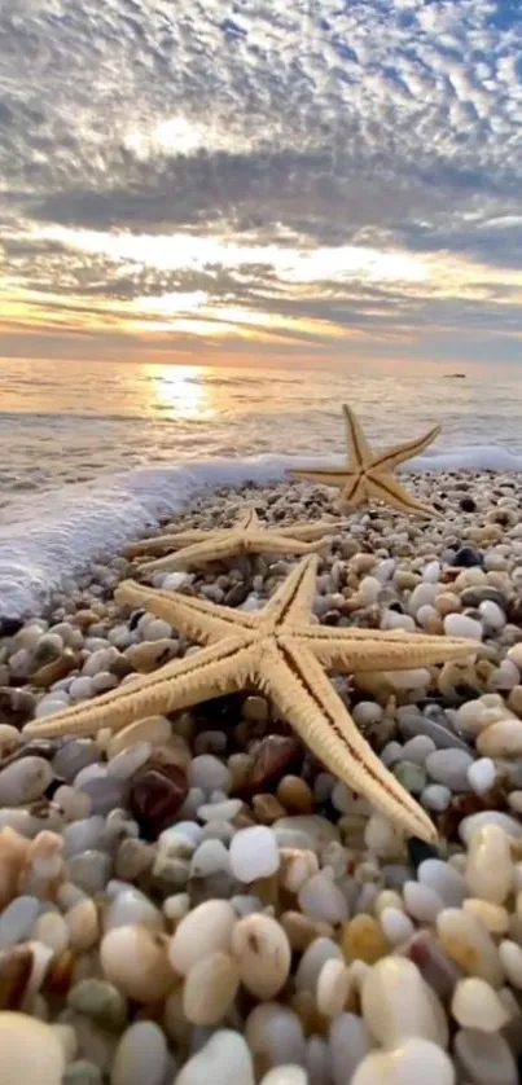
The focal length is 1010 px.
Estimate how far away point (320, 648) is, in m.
0.313
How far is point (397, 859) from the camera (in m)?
0.264
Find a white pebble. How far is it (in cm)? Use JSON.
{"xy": [202, 934], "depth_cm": 23.3}
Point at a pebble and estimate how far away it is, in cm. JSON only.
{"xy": [400, 1004], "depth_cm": 21.6}
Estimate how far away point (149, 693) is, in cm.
29.1
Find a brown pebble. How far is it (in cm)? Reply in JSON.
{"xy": [157, 796], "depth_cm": 28.0}
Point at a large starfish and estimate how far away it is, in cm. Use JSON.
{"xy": [277, 672], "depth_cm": 30.1}
